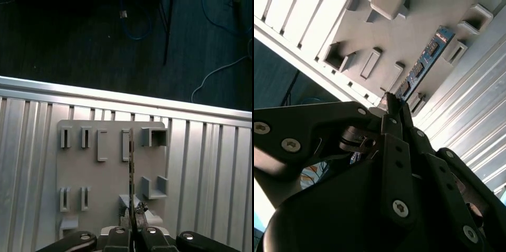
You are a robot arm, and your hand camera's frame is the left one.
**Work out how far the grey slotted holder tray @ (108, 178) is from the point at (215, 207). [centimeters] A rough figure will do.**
24 centimeters

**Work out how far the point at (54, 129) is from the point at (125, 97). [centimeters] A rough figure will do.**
15 centimeters

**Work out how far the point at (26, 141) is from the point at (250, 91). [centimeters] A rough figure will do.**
154 centimeters

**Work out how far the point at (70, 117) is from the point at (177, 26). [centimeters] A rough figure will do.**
124 centimeters

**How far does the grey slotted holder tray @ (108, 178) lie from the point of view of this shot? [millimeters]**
390 millimeters

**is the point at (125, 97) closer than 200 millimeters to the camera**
nope

